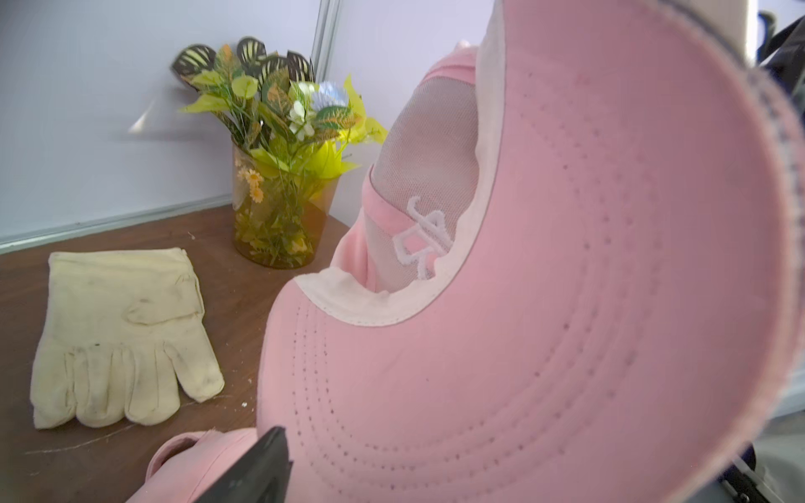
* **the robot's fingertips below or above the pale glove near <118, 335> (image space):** below
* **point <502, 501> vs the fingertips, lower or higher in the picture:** lower
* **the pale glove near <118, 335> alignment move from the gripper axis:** left 11.8 in, down 3.9 in
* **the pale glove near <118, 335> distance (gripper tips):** 14.2 in
